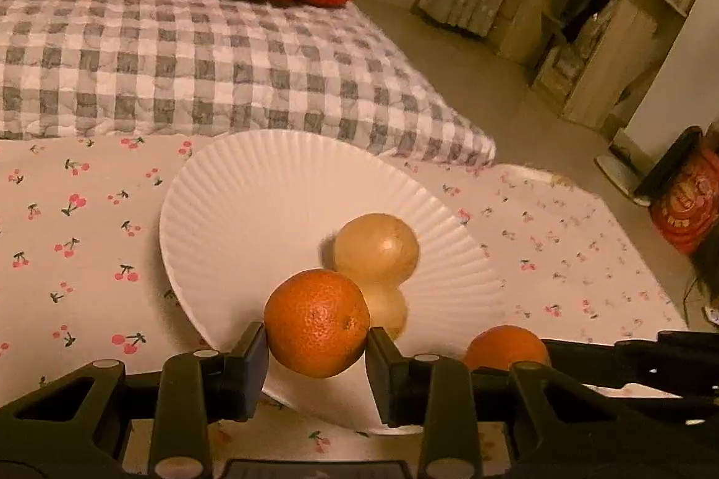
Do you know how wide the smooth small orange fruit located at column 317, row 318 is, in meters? 0.034 m
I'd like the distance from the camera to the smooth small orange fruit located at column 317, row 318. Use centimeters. 14.2 cm
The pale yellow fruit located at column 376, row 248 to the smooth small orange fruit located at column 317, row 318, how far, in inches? 4.8 in
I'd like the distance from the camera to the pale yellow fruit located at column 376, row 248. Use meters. 0.257 m
